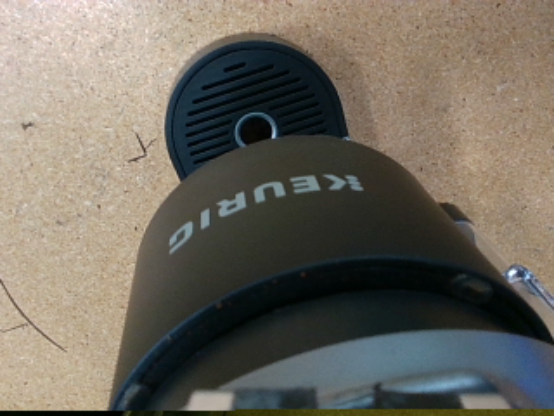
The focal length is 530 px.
**Question:** Which of these is closer to the viewer: the point at [334, 33] or the point at [210, 238]?
**Answer:** the point at [210, 238]

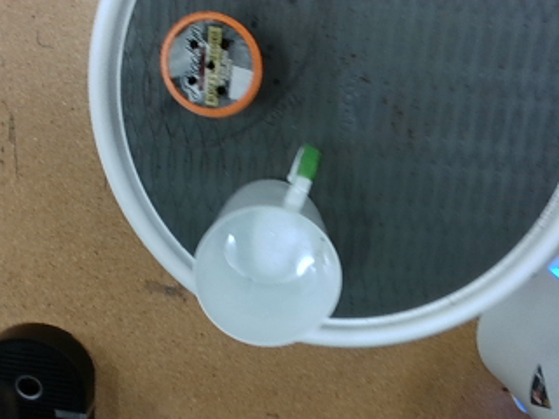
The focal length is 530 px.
**Question:** Which of these is closer to the viewer: the point at [145, 377] or the point at [404, 142]?
**Answer:** the point at [404, 142]

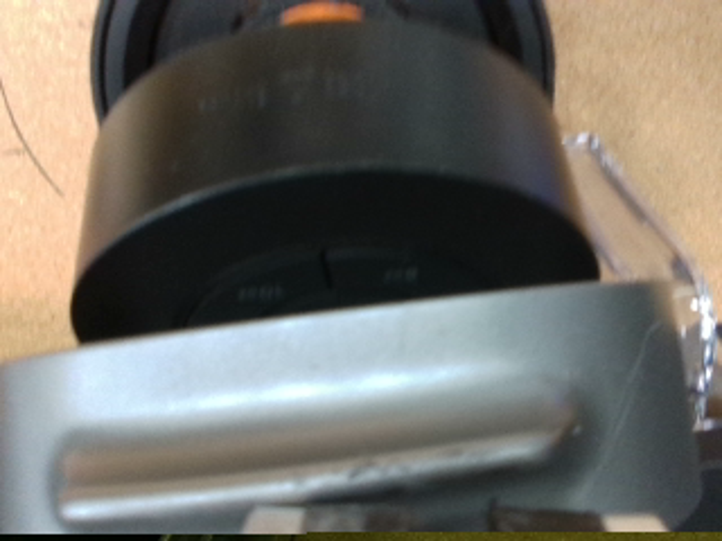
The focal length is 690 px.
**Question:** Which of these is closer to the viewer: the point at [456, 16] or the point at [689, 375]?
**Answer:** the point at [456, 16]

